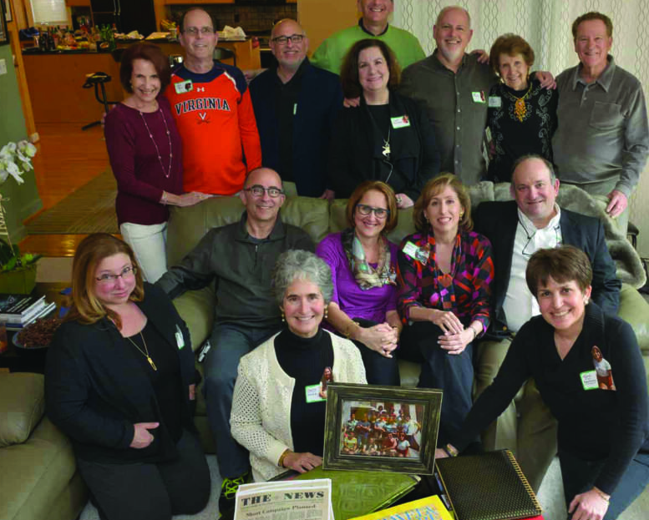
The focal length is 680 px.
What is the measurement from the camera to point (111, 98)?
953 centimetres

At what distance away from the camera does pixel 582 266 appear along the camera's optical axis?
204 cm

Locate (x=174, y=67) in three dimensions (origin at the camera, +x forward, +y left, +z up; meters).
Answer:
(3.31, 0.73, 0.94)

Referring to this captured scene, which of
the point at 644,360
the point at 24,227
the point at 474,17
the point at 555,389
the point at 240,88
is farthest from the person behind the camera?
the point at 24,227

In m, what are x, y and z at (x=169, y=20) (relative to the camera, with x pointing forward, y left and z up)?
(10.72, 2.43, 3.77)

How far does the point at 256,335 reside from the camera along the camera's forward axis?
2.80 m

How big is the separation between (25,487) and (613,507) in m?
1.81

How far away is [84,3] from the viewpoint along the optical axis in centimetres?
1068

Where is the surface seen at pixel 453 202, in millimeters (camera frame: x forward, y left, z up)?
(2648, -499, 223)

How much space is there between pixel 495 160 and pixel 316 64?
1.10 metres

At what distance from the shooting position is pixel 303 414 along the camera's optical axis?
2.20 meters

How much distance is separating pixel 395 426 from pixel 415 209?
1088 millimetres

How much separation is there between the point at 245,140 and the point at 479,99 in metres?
1.17

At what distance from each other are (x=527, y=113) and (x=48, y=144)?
21.6 ft

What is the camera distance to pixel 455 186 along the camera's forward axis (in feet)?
8.75

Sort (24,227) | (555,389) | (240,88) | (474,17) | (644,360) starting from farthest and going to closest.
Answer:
1. (24,227)
2. (474,17)
3. (240,88)
4. (644,360)
5. (555,389)

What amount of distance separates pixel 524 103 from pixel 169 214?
1.82m

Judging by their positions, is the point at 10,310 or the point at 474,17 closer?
the point at 10,310

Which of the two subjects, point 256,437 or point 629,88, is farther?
point 629,88

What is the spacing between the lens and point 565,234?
272 centimetres

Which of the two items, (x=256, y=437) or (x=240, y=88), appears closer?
(x=256, y=437)

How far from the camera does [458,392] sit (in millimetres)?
2517

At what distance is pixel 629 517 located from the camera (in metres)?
2.45
